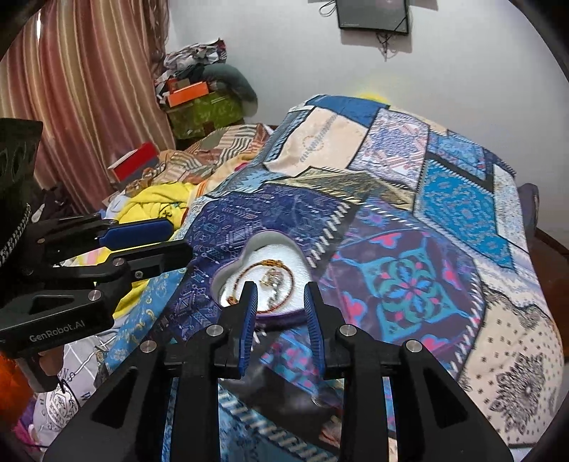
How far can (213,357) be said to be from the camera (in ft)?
0.214

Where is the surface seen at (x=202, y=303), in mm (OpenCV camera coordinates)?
(-82, 74, 222)

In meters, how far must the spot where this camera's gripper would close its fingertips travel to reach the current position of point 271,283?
0.078

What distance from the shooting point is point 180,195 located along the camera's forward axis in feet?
1.565

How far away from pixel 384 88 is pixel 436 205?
1050 mm

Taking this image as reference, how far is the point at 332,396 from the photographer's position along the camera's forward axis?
15.0 cm

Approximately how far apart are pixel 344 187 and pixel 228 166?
364 mm

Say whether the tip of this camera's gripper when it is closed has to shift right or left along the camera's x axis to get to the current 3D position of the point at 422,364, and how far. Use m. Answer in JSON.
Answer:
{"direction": "right", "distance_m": 0.049}

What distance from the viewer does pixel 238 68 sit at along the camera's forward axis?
132.5 centimetres

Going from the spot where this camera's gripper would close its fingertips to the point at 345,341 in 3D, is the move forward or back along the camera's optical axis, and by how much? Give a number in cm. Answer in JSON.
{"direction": "back", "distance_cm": 5.7}

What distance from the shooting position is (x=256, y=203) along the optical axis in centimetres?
29.8

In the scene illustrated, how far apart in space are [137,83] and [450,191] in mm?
2025

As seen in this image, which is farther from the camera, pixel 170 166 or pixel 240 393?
pixel 170 166

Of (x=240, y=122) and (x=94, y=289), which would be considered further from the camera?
(x=240, y=122)

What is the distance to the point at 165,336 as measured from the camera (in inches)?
8.01

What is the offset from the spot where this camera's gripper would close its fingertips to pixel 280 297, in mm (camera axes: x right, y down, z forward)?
(2, 20, 66)

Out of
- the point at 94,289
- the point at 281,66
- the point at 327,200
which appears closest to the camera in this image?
the point at 94,289

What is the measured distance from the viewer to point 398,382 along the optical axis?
2.26 inches

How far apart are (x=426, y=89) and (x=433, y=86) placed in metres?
0.052

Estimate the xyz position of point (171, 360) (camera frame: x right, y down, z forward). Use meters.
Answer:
(-0.037, 0.044, 0.061)

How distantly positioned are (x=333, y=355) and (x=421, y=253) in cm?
20.4

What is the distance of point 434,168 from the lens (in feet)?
1.385

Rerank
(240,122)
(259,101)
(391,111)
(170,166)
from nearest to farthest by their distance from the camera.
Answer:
(391,111), (170,166), (259,101), (240,122)

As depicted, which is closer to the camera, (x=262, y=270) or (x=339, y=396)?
(x=339, y=396)

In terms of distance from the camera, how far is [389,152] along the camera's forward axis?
0.473 metres

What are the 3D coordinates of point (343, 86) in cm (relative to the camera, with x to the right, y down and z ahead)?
(40.8, -92.4, 109.9)

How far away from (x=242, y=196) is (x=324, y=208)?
12.9 cm
